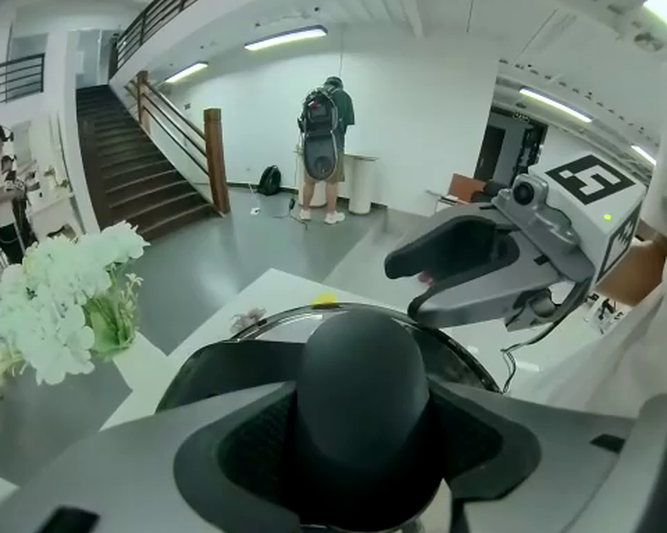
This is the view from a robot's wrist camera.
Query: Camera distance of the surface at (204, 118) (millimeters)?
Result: 2011 mm.
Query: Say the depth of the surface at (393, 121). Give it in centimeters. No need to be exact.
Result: 239 cm.
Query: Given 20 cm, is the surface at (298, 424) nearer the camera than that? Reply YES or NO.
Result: YES.
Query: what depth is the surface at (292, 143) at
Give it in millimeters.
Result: 3085 mm.
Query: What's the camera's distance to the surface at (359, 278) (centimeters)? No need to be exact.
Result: 203 cm.
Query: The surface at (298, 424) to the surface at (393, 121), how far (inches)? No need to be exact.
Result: 123 in.
